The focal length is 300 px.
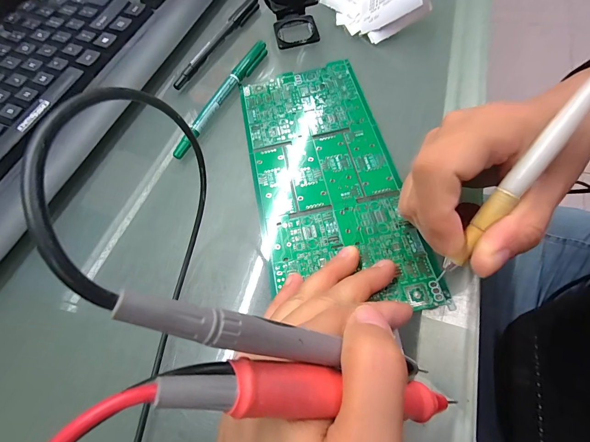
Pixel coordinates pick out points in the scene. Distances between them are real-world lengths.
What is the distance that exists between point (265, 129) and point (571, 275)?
0.401m

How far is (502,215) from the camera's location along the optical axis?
0.451 ft

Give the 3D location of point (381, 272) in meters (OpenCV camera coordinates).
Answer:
(0.048, 0.028, 0.167)

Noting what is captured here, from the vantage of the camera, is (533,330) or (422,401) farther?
(533,330)

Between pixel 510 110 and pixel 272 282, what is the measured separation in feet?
0.487

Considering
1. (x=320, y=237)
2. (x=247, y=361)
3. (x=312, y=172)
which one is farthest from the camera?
(x=312, y=172)

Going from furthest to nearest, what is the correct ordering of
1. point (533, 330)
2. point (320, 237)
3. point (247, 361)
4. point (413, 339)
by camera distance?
point (533, 330) > point (320, 237) > point (413, 339) > point (247, 361)

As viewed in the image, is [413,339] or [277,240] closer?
[413,339]

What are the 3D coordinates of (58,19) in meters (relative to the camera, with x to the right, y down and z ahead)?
(-0.222, -0.189, 0.283)

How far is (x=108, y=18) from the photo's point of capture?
11.27 inches

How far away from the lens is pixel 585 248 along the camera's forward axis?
37.0 centimetres

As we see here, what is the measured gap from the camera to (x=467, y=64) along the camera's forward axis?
0.254 m

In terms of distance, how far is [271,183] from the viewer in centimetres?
21.9

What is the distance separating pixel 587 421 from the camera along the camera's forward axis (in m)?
0.252

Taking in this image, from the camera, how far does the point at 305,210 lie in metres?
0.206

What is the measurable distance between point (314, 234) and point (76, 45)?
275 millimetres

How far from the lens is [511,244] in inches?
5.21

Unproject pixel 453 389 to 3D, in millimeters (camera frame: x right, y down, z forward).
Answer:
(82, 88, 157)

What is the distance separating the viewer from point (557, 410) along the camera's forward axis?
273mm

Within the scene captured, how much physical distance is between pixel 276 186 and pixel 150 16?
0.234 m

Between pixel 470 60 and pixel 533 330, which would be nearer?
pixel 470 60

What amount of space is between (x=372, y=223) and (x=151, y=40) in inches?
10.89

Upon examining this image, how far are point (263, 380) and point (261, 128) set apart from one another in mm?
202
